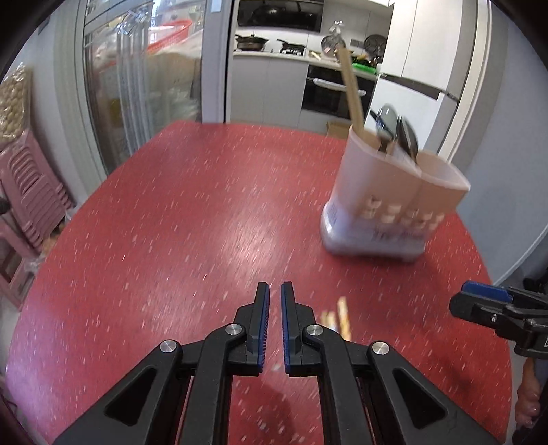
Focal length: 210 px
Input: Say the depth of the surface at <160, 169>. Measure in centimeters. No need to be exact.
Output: 38 cm
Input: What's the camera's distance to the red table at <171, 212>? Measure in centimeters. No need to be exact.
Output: 30 cm
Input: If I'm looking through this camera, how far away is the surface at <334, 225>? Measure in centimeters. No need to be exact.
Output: 26 cm
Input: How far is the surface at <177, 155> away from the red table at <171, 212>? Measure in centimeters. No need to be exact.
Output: 20 cm
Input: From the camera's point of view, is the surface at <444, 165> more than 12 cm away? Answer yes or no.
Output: yes
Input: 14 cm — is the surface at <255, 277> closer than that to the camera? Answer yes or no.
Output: no
